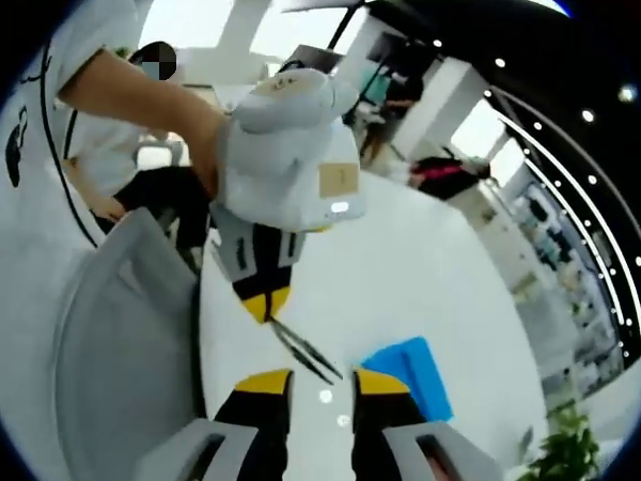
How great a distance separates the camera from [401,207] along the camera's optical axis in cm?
73.6

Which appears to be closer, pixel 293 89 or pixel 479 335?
pixel 293 89

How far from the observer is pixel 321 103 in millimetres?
76

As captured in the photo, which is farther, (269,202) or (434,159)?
(434,159)

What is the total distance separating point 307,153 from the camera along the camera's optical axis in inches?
3.48

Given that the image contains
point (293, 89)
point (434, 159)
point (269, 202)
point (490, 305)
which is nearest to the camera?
point (293, 89)

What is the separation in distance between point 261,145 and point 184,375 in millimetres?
293

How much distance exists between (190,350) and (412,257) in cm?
54.8

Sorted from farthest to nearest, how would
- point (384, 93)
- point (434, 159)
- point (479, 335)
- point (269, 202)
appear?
point (434, 159), point (384, 93), point (479, 335), point (269, 202)

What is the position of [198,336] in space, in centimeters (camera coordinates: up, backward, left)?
(-13.7, -27.6, 18.1)

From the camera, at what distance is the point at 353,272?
1.466ft

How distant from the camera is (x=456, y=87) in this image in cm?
250.3

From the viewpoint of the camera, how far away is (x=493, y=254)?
2075mm

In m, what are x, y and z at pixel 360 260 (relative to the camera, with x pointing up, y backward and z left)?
(-0.042, -0.480, -0.086)

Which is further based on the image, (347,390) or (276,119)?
(347,390)

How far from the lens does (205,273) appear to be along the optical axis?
320 mm

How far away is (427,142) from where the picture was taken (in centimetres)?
335.5

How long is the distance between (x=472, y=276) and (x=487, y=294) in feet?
0.326

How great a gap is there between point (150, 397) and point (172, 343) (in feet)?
0.279

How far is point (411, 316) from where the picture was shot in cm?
43.1

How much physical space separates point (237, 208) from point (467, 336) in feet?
2.019

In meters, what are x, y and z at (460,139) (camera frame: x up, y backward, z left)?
(2.211, -3.786, -2.947)

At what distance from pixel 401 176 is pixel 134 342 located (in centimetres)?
191.7
